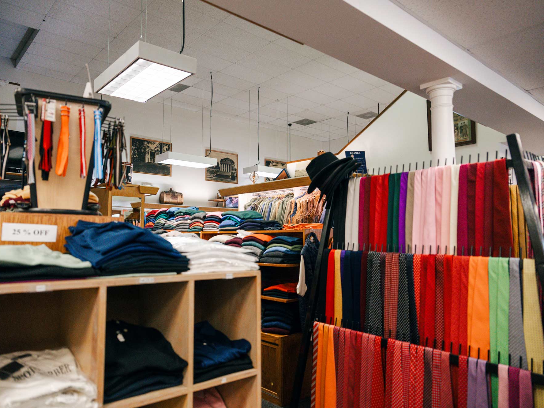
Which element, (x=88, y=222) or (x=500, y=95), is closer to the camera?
(x=88, y=222)

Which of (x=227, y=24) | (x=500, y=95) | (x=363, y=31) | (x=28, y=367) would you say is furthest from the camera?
(x=227, y=24)

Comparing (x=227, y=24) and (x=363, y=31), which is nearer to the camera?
(x=363, y=31)

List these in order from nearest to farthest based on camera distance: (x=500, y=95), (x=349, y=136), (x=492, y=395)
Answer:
(x=492, y=395) < (x=500, y=95) < (x=349, y=136)

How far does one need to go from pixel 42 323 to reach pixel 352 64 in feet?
9.91

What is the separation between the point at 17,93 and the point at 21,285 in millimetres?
707

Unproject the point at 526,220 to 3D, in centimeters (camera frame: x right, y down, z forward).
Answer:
(110, 7, 182)

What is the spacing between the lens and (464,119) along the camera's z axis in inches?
229

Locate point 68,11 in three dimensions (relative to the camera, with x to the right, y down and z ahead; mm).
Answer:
(-2459, -2325, 4893)

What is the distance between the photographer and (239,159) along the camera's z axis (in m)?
9.78

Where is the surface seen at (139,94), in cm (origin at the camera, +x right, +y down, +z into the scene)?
(-131, -108, 404)

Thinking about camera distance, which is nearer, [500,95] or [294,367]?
[294,367]

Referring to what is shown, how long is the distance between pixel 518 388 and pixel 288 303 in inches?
74.2

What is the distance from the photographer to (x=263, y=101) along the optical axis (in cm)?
823

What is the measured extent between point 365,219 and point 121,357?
1539 millimetres

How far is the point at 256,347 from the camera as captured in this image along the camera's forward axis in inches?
63.4

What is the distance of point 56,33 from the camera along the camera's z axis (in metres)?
5.46

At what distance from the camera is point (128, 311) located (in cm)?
176

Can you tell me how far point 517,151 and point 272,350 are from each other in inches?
86.6

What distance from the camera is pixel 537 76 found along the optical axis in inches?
181

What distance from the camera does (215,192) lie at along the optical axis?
9.34 meters

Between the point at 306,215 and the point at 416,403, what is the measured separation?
2.31 metres

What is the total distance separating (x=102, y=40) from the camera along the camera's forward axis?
5.62 meters
